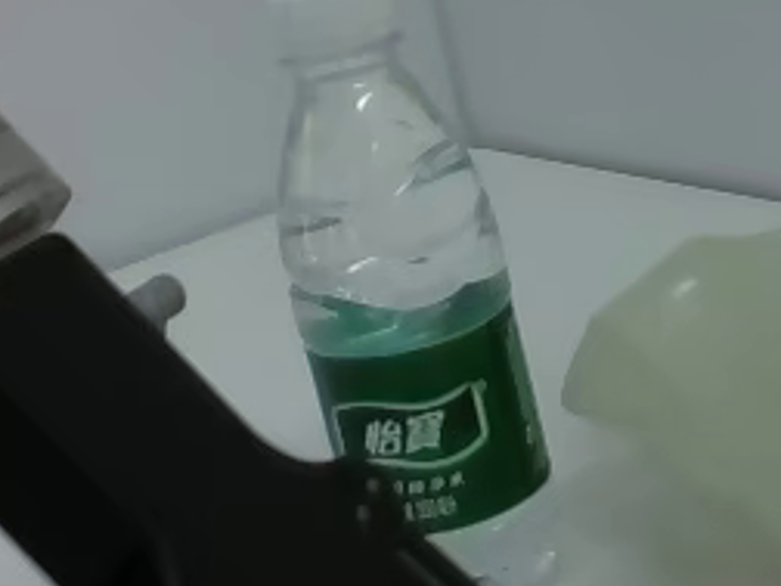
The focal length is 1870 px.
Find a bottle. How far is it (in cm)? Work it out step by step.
Location: (392, 243)
Endpoints: (295, 315), (504, 268)
Size in pixels = sqrt((504 - 295)^2 + (315 - 268)^2) = 214 px
Actual size: about 5.7 cm
Distance from the camera = focal length * actual size / size in pixels = 1870 * 5.7 / 214 = 49.8 cm
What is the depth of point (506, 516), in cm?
51.1
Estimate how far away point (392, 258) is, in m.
0.488
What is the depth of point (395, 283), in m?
0.489
